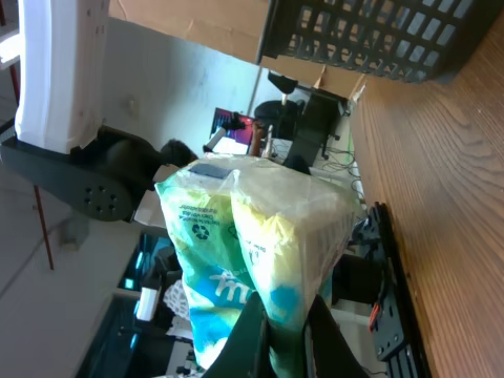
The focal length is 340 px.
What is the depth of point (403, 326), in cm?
42.9
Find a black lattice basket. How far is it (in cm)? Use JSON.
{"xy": [407, 41], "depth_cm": 46.3}
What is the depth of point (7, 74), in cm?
294.2
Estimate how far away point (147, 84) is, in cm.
381.9
